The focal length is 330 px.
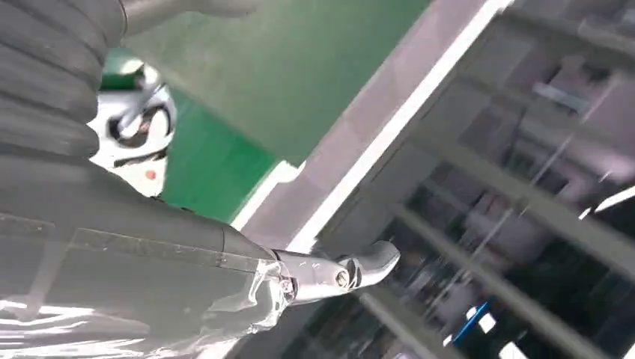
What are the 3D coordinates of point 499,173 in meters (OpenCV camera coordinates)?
(1.387, -0.067, 2.471)

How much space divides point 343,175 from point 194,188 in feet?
6.794

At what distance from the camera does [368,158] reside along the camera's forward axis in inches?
106.21

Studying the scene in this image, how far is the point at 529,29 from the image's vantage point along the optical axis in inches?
104.80

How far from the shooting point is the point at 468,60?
2733mm

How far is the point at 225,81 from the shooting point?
42.4 centimetres

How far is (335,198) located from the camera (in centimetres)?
274.8

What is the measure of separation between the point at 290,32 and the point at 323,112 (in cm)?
19.1

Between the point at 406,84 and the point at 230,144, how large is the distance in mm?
2145

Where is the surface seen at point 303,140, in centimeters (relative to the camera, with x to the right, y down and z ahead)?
(-2.8, -8.1, 62.8)

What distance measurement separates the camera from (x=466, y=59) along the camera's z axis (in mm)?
2747

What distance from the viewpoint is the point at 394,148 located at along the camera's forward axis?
278.7cm

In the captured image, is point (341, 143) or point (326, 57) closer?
point (326, 57)

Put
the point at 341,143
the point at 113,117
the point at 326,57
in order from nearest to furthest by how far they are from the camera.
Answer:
1. the point at 113,117
2. the point at 326,57
3. the point at 341,143

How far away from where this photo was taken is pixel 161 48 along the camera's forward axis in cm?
34.3

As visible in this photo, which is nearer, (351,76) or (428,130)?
(351,76)

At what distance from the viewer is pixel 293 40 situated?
462mm

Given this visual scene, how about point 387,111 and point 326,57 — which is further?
point 387,111

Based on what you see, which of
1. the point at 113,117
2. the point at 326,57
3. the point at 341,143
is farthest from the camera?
the point at 341,143

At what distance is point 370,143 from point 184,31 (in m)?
2.334

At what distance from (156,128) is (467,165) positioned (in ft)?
8.483

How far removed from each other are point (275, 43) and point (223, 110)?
0.117 meters

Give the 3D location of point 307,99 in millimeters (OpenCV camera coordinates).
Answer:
(-19, -144, 562)
